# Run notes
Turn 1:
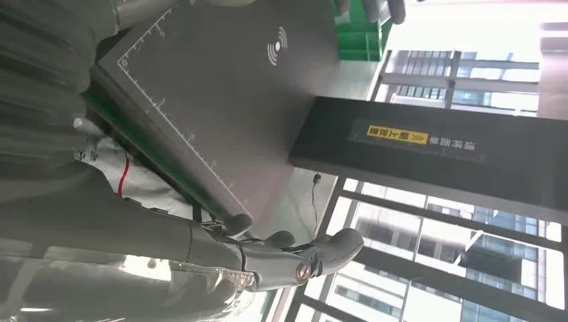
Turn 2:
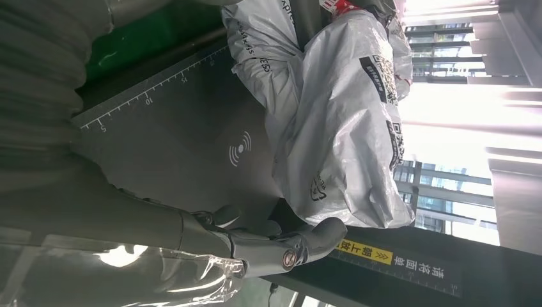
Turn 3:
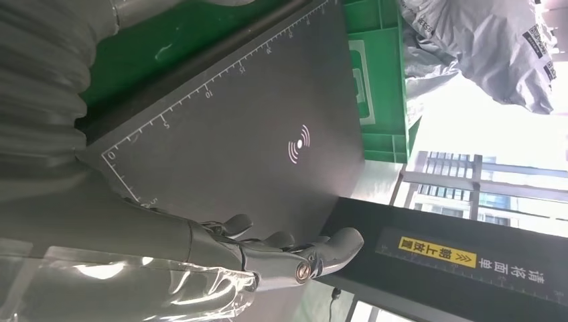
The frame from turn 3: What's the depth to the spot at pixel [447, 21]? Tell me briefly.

0.409 m or so.

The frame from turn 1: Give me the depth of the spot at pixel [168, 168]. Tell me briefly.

About 0.288 m from the camera.

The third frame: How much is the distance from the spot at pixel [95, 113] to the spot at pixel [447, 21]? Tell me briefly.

Just about 0.455 m.

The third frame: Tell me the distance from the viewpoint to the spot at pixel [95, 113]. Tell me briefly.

I'd estimate 0.192 m.

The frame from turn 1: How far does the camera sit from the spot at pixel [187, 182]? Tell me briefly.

I'd say 0.307 m.

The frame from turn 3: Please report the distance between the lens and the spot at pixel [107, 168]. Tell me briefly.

0.175 m from the camera.

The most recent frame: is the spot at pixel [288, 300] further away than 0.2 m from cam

Yes.

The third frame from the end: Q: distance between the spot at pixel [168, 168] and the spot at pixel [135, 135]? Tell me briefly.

Just about 0.050 m.

